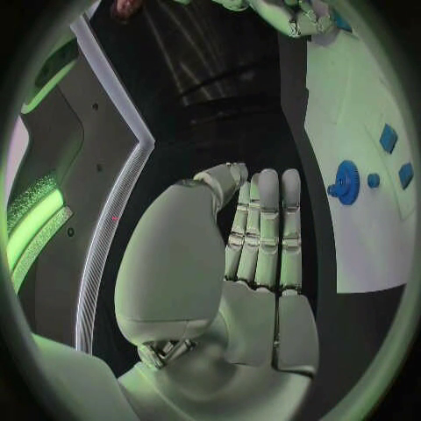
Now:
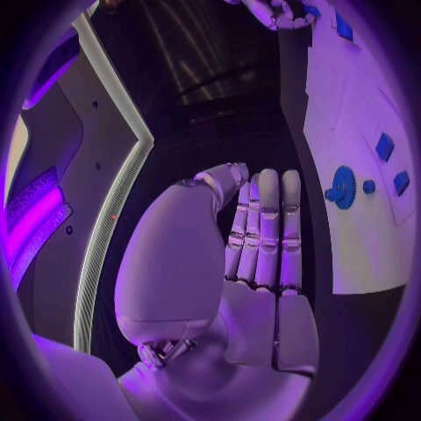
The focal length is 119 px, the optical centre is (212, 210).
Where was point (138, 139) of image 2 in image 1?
[138, 141]
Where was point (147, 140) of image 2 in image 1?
[148, 142]
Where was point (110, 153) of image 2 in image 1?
[111, 154]
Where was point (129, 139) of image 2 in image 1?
[130, 141]
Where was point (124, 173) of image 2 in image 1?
[124, 174]
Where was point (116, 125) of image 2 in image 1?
[116, 127]
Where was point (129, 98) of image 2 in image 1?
[129, 100]
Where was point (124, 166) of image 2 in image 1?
[124, 167]
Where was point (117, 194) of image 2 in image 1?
[118, 195]
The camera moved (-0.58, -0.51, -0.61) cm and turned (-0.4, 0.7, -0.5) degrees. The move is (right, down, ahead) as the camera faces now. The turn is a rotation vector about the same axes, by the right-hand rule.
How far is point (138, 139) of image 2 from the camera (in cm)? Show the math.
In image 1: (138, 141)
Lens distortion: too large to triangulate
Depth ~ 135.9 cm
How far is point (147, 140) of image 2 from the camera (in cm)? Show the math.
In image 1: (148, 142)
Lens distortion: too large to triangulate
Depth ~ 146.0 cm
